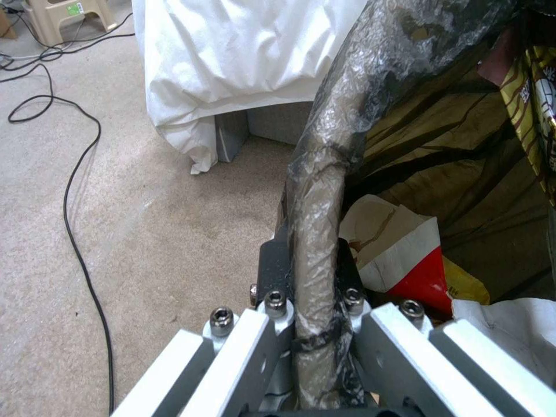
what is distance of the point at (269, 200) to the camera Roughly 64.9 cm.
what is distance of the point at (348, 17) to the camera Roughly 42.8 cm.
what is distance of the point at (113, 190) to the camera Roughly 73.0 cm.
